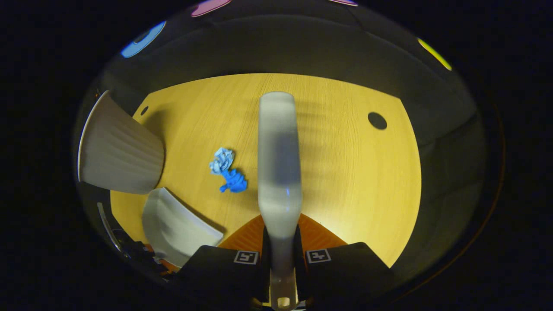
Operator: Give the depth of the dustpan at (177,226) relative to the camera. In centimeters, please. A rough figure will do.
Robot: 20 centimeters
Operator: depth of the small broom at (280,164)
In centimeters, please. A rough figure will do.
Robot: 9 centimeters
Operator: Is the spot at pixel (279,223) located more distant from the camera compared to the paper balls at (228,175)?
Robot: no
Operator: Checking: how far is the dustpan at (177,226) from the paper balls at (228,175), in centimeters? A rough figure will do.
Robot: 19 centimeters
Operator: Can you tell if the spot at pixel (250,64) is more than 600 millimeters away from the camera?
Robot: no
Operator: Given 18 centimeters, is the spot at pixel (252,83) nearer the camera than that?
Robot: no
